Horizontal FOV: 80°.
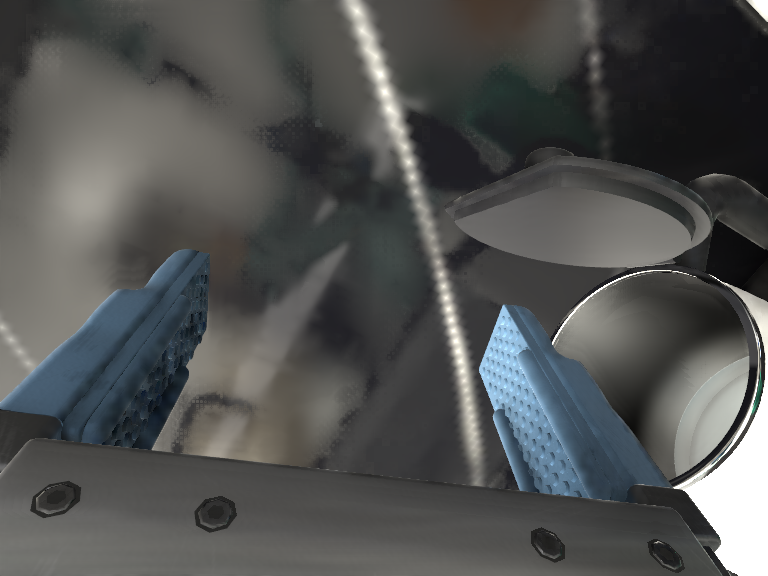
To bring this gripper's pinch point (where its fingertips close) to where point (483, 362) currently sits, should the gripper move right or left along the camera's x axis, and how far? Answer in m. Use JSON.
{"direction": "right", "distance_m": 0.044}

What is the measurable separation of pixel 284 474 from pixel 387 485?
1.4cm

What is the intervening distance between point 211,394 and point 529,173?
30.9 centimetres

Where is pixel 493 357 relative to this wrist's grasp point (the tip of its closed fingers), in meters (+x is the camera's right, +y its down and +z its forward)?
(0.046, 0.014, 0.001)

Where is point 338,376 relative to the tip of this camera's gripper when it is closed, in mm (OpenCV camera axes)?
(-29, 65, 235)

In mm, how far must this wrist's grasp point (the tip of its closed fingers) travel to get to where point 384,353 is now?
237

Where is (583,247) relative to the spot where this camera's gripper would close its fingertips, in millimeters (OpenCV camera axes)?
(109, -30, 77)

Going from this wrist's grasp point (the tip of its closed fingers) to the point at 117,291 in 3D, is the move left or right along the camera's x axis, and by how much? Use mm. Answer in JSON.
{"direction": "left", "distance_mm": 54}

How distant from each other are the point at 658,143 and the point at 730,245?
0.124 metres

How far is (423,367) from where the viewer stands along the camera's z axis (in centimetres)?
39.7

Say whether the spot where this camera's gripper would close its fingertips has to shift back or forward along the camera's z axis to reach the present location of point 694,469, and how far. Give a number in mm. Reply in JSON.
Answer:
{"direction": "forward", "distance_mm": 30}

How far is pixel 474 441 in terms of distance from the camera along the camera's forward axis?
1.448 feet

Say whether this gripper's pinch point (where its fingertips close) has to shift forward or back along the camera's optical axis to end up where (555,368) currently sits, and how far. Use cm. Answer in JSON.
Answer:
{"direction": "back", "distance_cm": 3.2}

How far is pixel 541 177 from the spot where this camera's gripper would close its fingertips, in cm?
9.2

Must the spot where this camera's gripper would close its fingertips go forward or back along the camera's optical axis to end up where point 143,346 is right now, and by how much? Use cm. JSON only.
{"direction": "back", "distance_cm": 5.8}

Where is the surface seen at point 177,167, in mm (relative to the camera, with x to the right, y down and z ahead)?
(-136, -79, 302)

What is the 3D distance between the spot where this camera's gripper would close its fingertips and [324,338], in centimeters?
22.4

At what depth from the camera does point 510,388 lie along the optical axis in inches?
5.36

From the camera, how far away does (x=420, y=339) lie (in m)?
0.385

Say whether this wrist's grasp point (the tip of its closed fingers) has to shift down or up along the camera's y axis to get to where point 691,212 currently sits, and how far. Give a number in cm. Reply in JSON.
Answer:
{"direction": "up", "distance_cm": 3.8}
